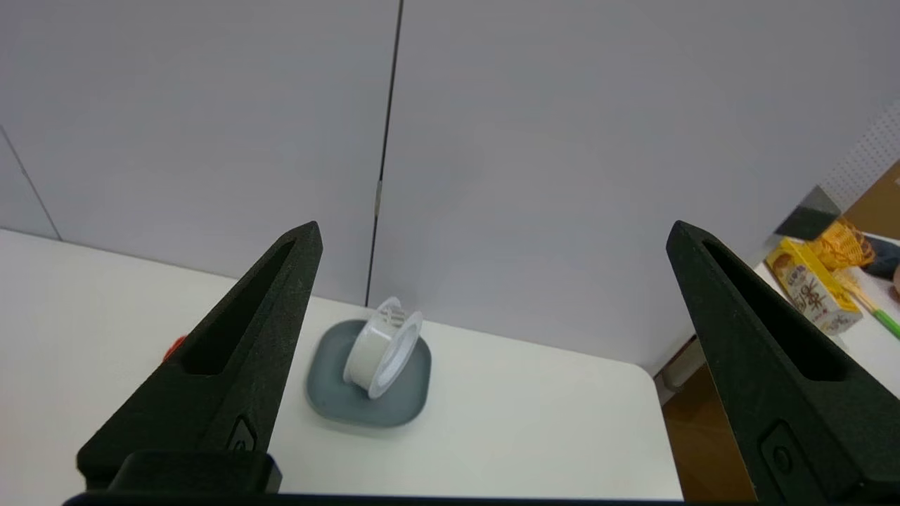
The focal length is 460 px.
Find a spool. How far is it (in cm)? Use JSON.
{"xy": [381, 348], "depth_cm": 46.1}
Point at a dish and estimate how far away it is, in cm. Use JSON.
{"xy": [337, 393], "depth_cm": 52.0}
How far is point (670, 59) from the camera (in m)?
0.379
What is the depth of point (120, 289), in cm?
56.8
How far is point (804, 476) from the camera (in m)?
0.068
